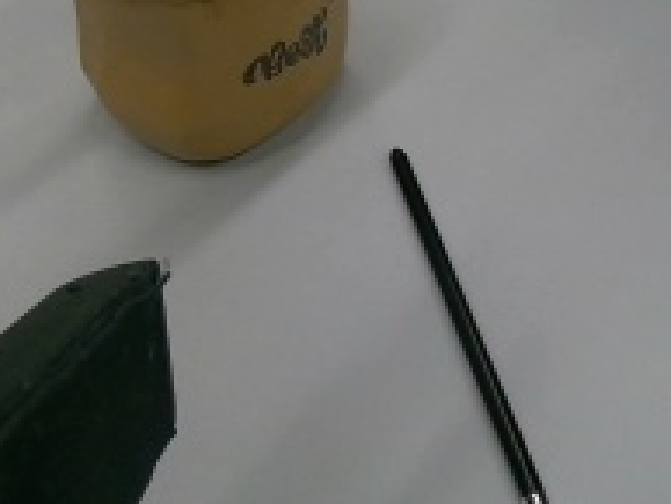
front-most of point (158,470), point (599,245): point (158,470)
depth separation point (15,491) to point (265,464): 12.4 centimeters
distance between point (12,356) and point (599,245): 18.3 centimeters
point (12,356) observed depth: 7.2 centimeters
